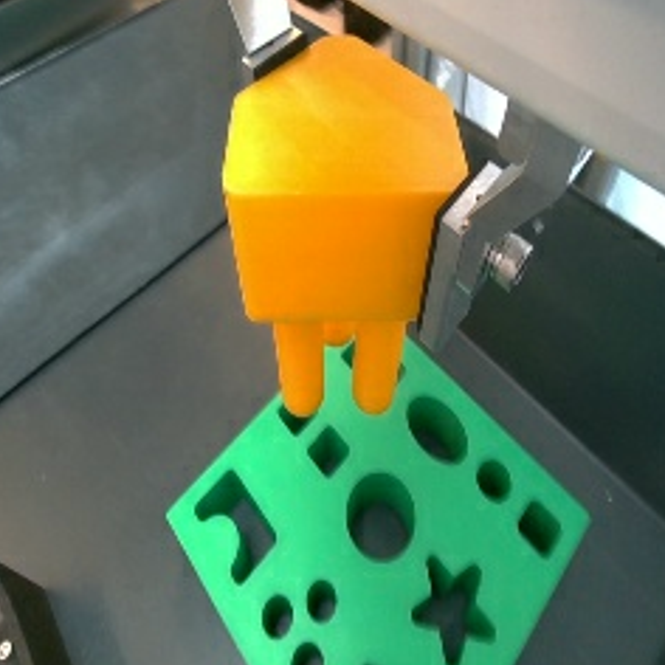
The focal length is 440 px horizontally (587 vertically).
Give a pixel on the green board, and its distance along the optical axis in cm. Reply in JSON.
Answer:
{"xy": [500, 562], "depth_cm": 31.6}

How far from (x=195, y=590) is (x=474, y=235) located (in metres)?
0.348

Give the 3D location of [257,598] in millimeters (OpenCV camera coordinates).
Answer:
(-53, 143, 313)

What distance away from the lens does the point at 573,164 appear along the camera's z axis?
0.091m

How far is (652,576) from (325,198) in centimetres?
39.4

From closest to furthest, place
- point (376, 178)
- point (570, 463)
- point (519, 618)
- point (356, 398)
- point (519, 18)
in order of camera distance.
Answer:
point (519, 18) → point (376, 178) → point (356, 398) → point (519, 618) → point (570, 463)

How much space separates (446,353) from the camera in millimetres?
457

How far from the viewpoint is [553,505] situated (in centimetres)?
33.2

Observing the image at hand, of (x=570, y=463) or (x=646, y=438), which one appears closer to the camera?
(x=646, y=438)

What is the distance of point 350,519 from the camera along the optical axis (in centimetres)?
37.3

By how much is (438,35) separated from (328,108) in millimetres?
54

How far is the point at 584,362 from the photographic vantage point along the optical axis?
1.209 feet

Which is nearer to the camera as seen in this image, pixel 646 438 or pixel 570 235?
pixel 570 235

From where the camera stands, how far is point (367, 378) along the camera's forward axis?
17.9 cm

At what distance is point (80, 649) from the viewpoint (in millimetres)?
348

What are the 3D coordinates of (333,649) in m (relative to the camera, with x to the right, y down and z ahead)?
(0.001, 0.161, 0.296)

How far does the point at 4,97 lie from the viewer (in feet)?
1.204

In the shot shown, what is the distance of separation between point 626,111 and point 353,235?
69 mm
